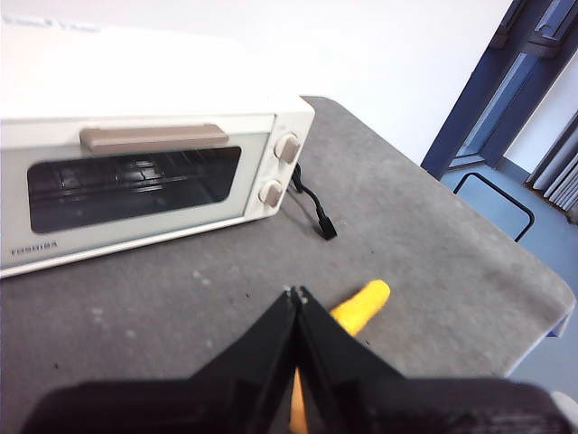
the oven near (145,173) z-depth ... 16.8 inches
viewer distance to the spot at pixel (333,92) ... 45.9 inches
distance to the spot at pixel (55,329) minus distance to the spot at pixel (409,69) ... -35.6 inches
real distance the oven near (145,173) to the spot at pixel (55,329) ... 7.0 inches
